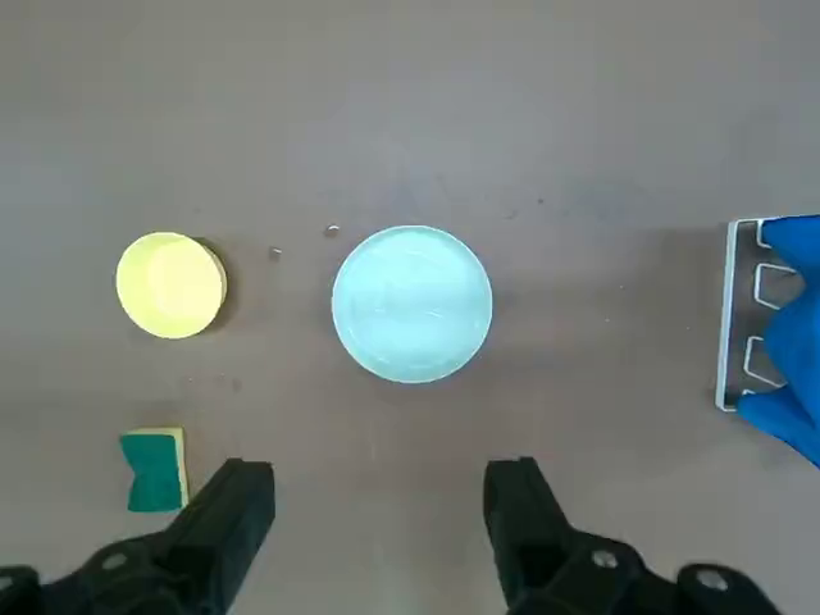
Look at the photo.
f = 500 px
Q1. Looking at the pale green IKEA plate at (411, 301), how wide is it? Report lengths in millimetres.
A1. 182

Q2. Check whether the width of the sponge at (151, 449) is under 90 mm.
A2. Yes.

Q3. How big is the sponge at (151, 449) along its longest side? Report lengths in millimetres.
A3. 108

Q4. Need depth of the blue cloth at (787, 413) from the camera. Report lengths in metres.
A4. 0.461

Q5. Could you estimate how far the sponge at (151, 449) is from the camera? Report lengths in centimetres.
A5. 59.8

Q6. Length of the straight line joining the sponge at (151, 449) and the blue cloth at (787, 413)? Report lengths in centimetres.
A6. 68.6

